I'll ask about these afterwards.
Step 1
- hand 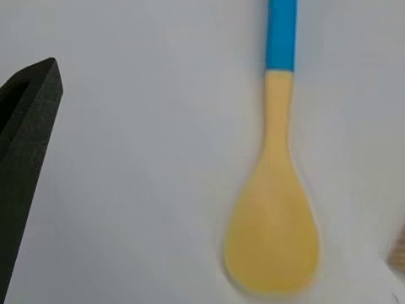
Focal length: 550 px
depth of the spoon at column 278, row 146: 26 cm.
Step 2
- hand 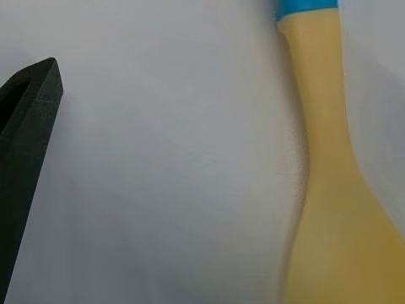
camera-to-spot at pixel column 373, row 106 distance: 16 cm.
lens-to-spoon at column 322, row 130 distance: 15 cm.
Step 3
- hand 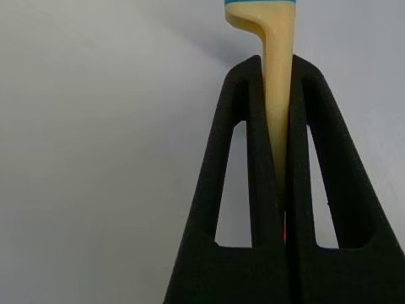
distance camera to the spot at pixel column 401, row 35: 15 cm.
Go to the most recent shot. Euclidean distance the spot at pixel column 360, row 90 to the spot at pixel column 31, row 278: 10 cm.
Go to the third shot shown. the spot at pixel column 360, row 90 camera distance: 15 cm.
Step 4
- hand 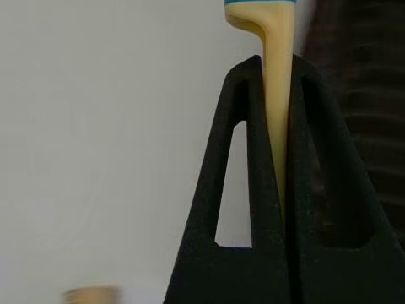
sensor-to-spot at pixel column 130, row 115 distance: 43 cm.
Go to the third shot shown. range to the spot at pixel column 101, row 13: 15 cm.
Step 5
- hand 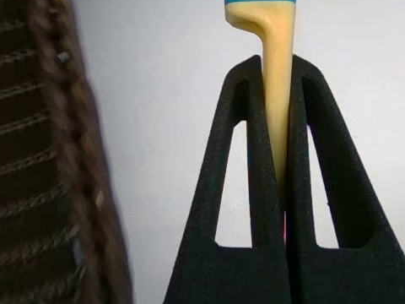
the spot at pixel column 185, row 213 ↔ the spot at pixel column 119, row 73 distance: 9 cm.
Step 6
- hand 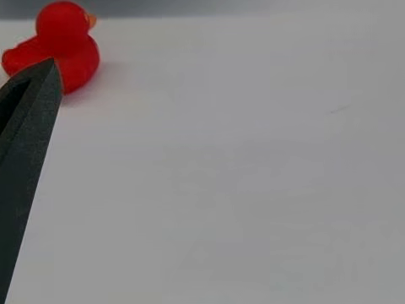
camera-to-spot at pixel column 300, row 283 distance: 20 cm.
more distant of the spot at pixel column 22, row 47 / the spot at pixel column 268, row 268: The spot at pixel column 22, row 47.
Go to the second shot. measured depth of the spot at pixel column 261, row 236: 15 cm.
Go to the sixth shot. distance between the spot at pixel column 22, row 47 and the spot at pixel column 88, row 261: 12 cm.
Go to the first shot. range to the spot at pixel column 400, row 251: 25 cm.
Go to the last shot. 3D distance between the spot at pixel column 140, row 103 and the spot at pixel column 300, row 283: 12 cm.
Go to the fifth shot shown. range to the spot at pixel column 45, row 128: 31 cm.
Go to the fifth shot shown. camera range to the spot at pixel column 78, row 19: 33 cm.
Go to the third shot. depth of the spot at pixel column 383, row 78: 15 cm.
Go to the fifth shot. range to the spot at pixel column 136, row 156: 32 cm.
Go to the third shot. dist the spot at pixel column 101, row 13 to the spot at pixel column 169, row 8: 2 cm.
